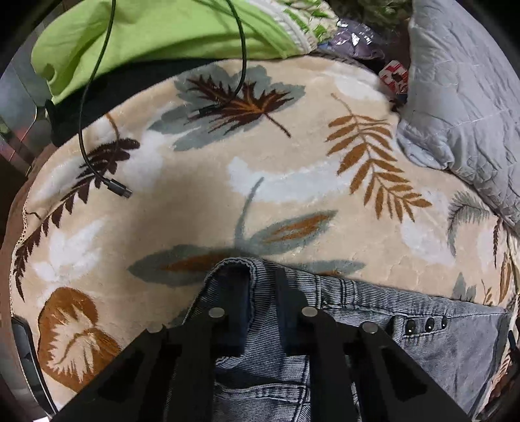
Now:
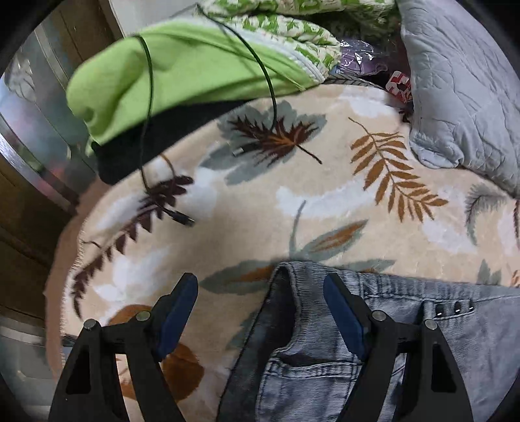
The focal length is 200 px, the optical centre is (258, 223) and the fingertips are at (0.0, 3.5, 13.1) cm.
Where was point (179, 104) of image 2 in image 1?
[136, 58]
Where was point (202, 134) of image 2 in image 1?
[155, 93]
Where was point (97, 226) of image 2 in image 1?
[38, 195]
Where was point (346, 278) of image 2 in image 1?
[301, 281]
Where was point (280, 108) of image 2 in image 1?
[252, 72]
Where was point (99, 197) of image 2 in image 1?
[45, 162]
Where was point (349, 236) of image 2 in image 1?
[313, 228]
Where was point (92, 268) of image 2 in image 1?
[31, 243]
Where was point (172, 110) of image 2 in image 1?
[129, 65]
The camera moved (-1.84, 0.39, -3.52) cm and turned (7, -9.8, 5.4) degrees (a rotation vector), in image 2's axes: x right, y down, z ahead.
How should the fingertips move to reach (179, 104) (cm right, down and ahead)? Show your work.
Match in image 1: (136, 58)
Lens distortion: too large to triangulate
Estimated depth: about 20.0 cm
Right of the camera: about -9.8 cm
Down from the camera: about -14.7 cm
Offset = (right, down, depth) - fingertips = (-9.8, -14.7, 20.0) - (0.0, 3.5, 13.1) = (-9.8, -18.2, 6.9) cm
If I closed now, would that point be between the fingertips? no
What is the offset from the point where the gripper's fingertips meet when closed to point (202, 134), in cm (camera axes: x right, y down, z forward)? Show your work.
Match in image 1: (155, 93)
Lens distortion: too large to triangulate
Estimated depth: about 20.8 cm
Right of the camera: about -6.5 cm
Down from the camera: about -10.2 cm
Offset = (right, down, depth) - fingertips = (-6.5, -10.2, 20.8) - (0.0, 3.5, 13.1) = (-6.5, -13.7, 7.7) cm
If I closed now, would that point be between the fingertips? no
